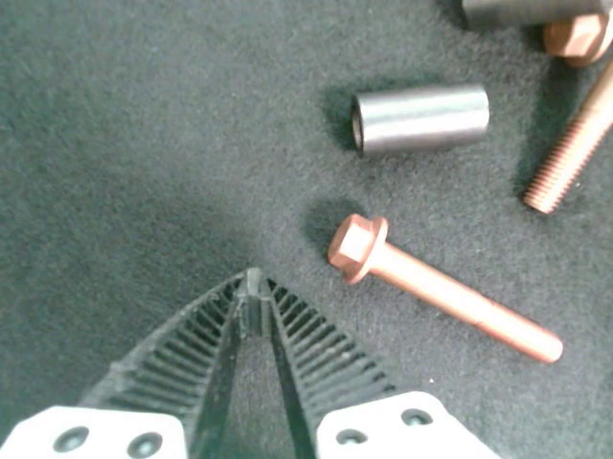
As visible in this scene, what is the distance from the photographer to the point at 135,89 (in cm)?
15.7

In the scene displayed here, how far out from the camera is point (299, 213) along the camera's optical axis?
15.8cm

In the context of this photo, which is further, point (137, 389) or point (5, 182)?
point (5, 182)

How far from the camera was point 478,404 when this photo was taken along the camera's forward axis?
0.161 m

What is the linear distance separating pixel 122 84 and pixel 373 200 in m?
0.100

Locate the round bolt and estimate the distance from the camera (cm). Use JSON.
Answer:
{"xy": [442, 288], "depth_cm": 15.0}

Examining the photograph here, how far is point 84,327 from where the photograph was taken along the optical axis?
0.158m

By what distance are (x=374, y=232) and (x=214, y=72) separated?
0.269 feet

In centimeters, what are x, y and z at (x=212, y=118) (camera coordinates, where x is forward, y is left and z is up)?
(15.7, 3.4, 4.0)

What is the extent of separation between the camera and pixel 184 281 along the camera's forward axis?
15.8 cm

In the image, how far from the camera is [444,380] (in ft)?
0.529

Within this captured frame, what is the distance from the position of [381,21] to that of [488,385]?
140mm

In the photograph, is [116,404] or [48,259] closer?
[116,404]

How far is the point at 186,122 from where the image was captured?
0.515 ft

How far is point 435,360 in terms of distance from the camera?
0.161 metres

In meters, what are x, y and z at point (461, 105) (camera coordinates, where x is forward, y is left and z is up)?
(0.138, -0.049, 0.039)

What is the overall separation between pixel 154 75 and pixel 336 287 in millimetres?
102
